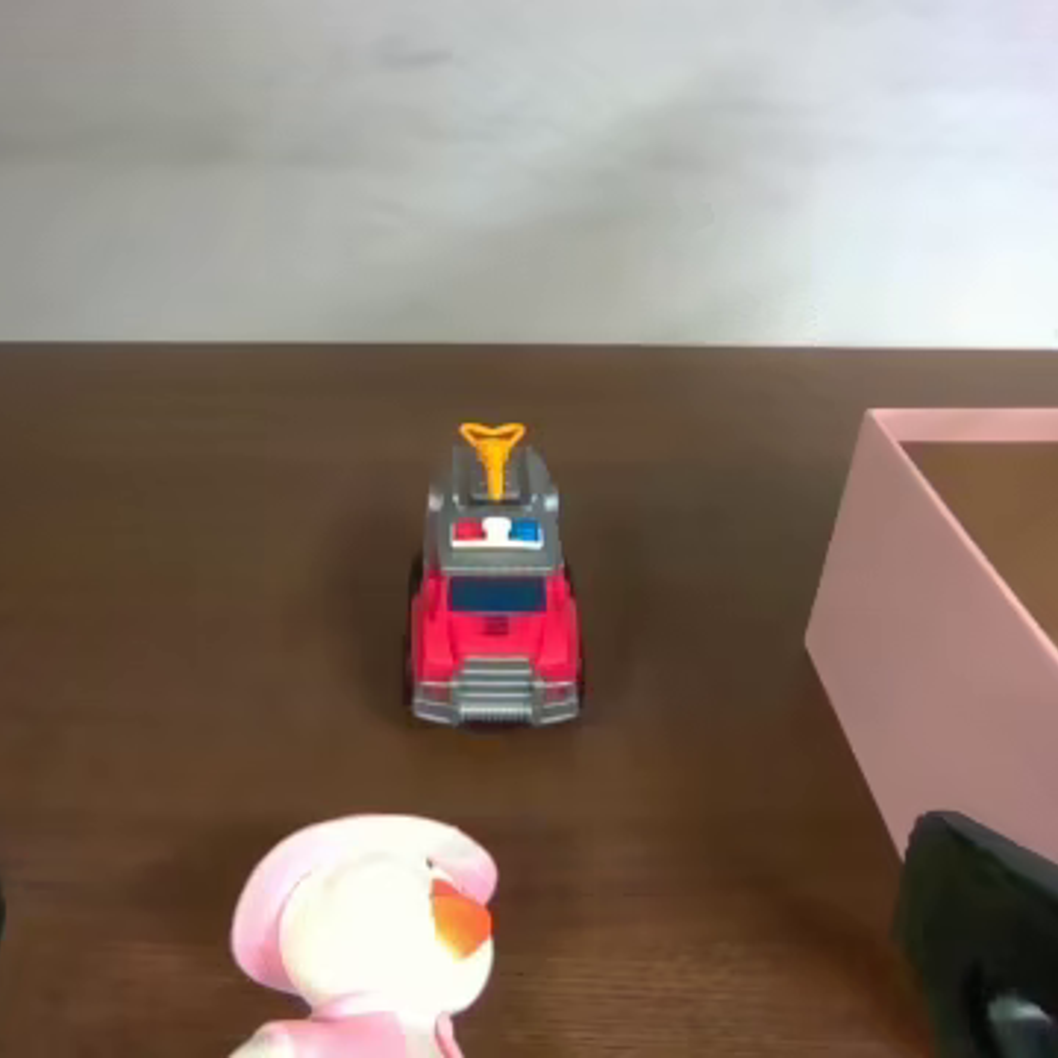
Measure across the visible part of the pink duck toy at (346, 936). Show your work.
True span: about 6.8 cm
Opposite edges: (233, 936), (489, 936)
Span in pixels = 489 - 233 = 256 px
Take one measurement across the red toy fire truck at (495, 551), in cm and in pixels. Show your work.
True span: about 10.7 cm
Opposite edges: (495, 427), (495, 721)
Span in pixels = 721 - 427 = 294 px
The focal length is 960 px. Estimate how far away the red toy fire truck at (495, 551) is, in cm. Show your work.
Depth = focal length * true span / span in pixels = 960 * 10.7 / 294 = 34.9 cm
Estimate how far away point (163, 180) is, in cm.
57.9
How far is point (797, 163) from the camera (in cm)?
56.2
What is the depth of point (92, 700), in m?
0.357
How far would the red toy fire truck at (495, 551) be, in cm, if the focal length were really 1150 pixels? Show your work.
Depth = focal length * true span / span in pixels = 1150 * 10.7 / 294 = 41.9 cm
